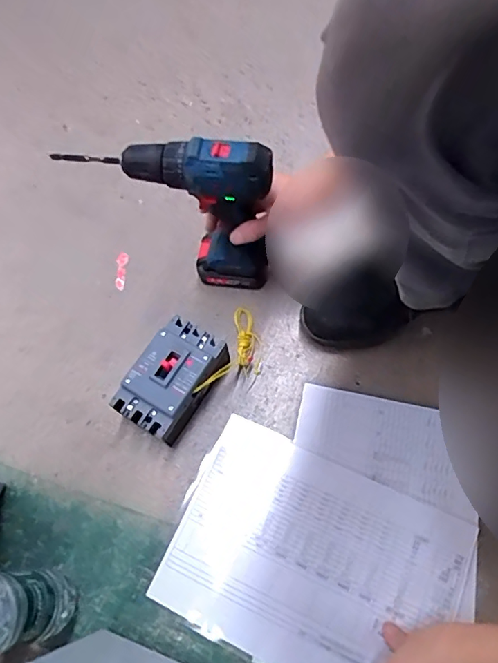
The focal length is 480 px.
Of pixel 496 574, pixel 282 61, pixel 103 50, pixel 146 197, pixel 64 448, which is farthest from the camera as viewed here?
pixel 103 50

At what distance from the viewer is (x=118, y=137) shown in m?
0.783

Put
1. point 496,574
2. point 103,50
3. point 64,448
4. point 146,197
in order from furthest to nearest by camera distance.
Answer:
point 103,50, point 146,197, point 64,448, point 496,574

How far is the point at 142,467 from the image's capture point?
56.1 centimetres

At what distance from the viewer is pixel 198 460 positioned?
563mm

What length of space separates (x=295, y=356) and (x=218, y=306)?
0.406 ft

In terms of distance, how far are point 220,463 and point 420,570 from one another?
240 mm

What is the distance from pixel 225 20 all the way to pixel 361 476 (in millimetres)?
779

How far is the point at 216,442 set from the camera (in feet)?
1.866

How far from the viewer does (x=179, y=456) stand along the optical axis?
1.859 ft

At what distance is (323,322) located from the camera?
23.12 inches

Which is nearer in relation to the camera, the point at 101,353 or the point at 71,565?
the point at 71,565

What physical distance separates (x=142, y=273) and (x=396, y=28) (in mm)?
518

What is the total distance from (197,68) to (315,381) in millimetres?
580

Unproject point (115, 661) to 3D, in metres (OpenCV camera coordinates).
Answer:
(-0.122, 0.302, 0.441)

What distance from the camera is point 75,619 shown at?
1.648 feet

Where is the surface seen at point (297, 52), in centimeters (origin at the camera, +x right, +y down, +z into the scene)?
(8.1, -46.4, 80.2)

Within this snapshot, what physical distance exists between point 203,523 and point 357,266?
1.144 feet

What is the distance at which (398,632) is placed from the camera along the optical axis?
478 millimetres

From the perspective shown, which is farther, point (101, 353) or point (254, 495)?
point (101, 353)

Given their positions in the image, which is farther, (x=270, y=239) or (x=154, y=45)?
(x=154, y=45)

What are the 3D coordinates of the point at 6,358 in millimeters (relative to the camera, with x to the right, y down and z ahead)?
(-312, 35, 621)

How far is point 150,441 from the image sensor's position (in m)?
0.574
